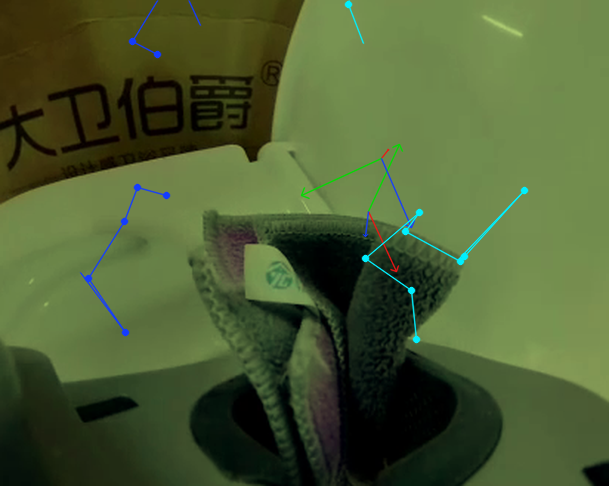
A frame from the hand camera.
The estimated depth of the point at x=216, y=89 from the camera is 243mm.
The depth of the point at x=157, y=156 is 275mm.
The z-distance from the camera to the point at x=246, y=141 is 318mm.
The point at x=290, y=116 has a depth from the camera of 189mm.
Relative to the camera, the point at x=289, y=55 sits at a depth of 159mm.
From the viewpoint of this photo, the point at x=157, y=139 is 259mm away.
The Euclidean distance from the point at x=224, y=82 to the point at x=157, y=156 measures 132mm.
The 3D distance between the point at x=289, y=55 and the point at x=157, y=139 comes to 206mm.
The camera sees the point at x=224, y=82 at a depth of 239mm.
